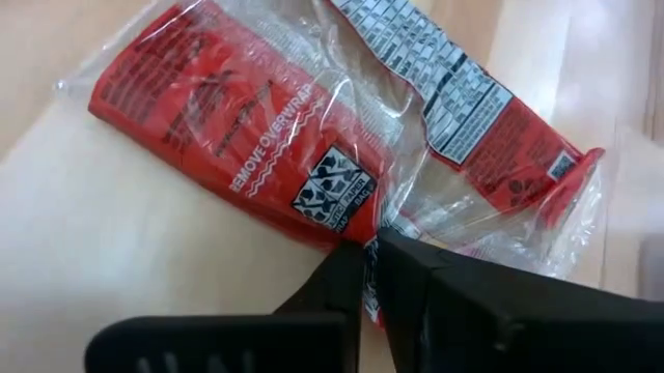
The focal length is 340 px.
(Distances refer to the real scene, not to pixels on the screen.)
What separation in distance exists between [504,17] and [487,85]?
0.251 feet

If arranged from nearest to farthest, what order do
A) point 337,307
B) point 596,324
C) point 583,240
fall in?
point 596,324
point 337,307
point 583,240

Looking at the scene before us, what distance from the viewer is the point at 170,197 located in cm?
11.7

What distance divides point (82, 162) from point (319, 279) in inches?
3.64

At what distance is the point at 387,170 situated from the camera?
128 mm

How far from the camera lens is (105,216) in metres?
0.109

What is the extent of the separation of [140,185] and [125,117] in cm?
2.3

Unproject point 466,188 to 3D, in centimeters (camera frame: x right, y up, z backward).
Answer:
(5.4, 0.1, -13.9)

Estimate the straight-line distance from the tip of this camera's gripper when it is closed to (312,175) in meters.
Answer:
0.031

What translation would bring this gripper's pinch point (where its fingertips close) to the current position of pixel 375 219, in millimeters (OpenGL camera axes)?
(4, 9, -10)

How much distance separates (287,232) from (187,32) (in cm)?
8.0

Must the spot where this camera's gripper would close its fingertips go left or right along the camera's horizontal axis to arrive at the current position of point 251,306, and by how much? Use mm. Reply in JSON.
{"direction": "left", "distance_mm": 40}

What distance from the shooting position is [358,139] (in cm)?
12.3

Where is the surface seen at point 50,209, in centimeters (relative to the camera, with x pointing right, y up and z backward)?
(-8.9, -0.6, -10.4)

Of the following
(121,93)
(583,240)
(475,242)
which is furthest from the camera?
(583,240)

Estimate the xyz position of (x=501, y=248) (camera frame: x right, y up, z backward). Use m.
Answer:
(0.068, -0.024, -0.137)

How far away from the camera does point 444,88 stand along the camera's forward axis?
138mm

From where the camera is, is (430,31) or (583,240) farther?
(583,240)

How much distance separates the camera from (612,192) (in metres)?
0.188

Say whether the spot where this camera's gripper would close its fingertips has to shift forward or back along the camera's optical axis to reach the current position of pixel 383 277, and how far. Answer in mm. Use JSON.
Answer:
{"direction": "back", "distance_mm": 38}

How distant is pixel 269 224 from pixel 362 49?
80 mm

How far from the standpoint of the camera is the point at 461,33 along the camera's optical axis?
0.174m

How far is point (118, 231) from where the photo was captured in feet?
0.358

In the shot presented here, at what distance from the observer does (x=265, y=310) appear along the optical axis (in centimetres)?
12.2

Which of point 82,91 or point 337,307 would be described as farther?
point 82,91

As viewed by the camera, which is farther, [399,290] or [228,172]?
[228,172]

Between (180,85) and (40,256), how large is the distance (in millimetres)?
69
